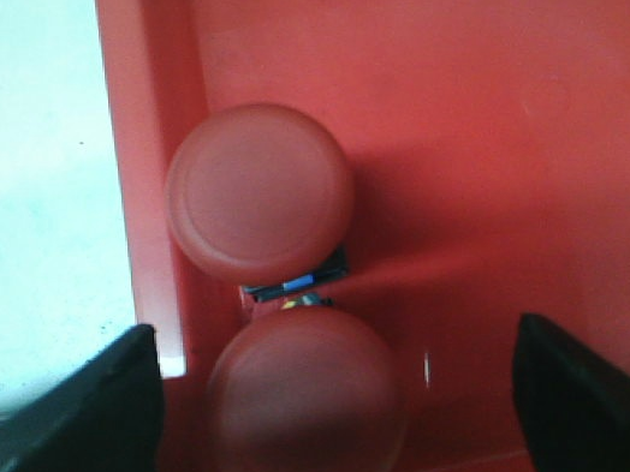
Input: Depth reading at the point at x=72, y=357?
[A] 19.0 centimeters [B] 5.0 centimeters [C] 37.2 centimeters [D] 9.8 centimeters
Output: [A]
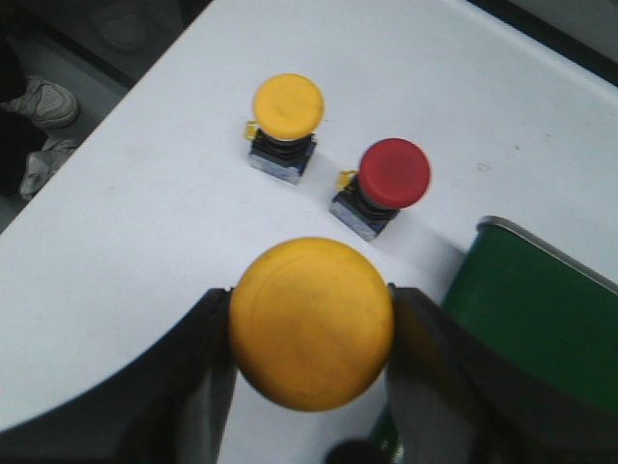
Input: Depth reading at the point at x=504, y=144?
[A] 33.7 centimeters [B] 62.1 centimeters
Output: [A]
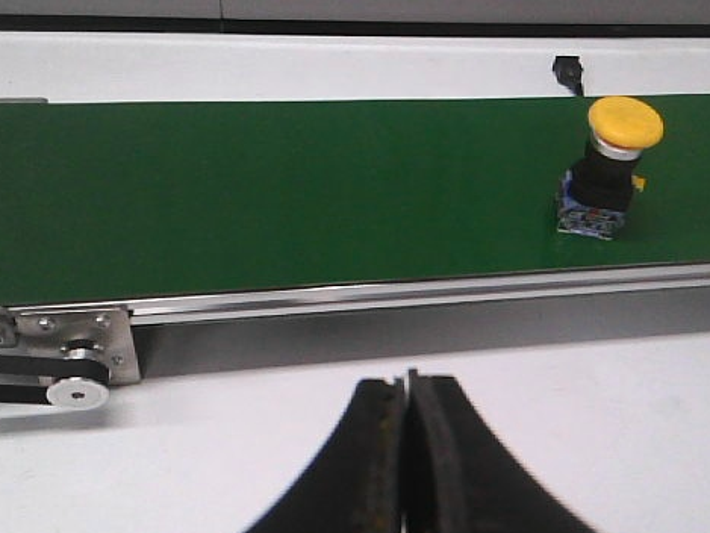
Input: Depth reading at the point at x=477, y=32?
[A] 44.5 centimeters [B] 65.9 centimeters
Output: [B]
